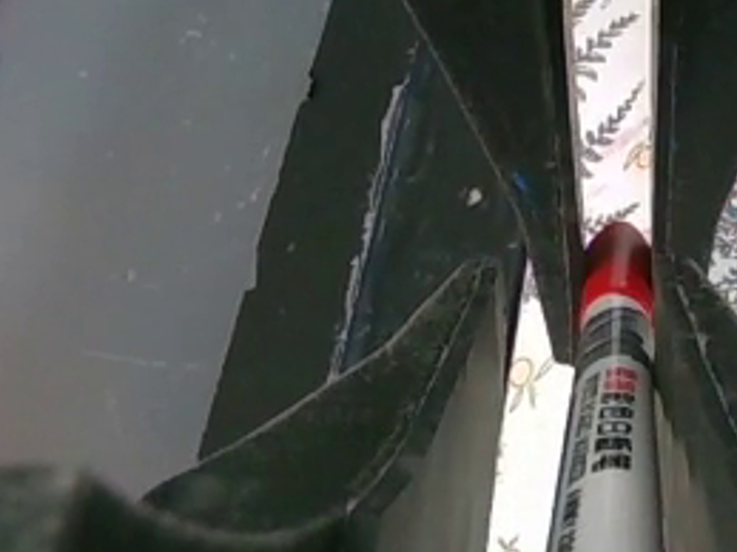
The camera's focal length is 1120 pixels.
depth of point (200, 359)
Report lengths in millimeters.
424 millimeters
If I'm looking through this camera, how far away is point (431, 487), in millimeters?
90 millimeters
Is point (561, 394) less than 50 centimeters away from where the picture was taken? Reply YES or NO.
YES
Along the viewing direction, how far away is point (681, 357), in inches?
4 inches
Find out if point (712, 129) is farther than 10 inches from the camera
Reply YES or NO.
NO
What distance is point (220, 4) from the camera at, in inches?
21 inches
